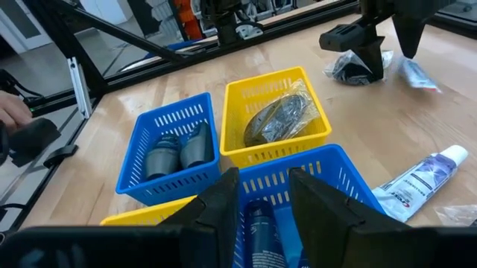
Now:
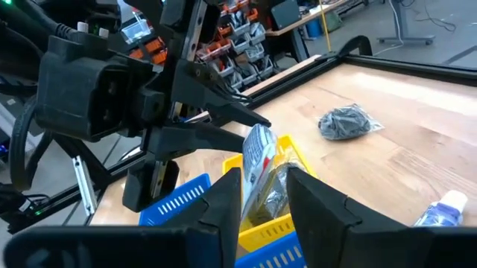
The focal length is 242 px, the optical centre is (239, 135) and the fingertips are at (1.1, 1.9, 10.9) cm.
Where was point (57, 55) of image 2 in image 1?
out of view
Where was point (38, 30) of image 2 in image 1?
out of view
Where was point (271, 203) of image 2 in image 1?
[270, 132]
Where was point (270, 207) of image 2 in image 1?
[268, 135]
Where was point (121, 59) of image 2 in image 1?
out of view
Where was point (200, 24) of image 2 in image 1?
out of view
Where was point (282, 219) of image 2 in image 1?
[278, 144]
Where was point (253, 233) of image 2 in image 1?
[245, 152]
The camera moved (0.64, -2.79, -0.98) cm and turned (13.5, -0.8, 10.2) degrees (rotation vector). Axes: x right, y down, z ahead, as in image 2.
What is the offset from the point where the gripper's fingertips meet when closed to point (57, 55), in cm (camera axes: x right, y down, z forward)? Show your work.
In image 1: out of view, so can't triangulate
Depth ≈ 13.2 cm
Right of the camera ≈ -10.1 cm
Down from the camera ≈ -4.4 cm
Offset = (right, down, depth) − fingertips = (-10.1, -4.4, 13.2) − (1.1, 1.9, 10.9) = (-11.2, -6.3, 2.3) cm
Would closing now pinch that exact spot? no
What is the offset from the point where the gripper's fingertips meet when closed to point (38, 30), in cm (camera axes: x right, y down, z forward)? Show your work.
In image 1: out of view, so can't triangulate
Depth ≈ 16.1 cm
Right of the camera ≈ -13.5 cm
Down from the camera ≈ -7.1 cm
Offset = (right, down, depth) − fingertips = (-13.5, -7.1, 16.1) − (1.1, 1.9, 10.9) = (-14.6, -9.0, 5.2) cm
Would closing now pinch that exact spot? no
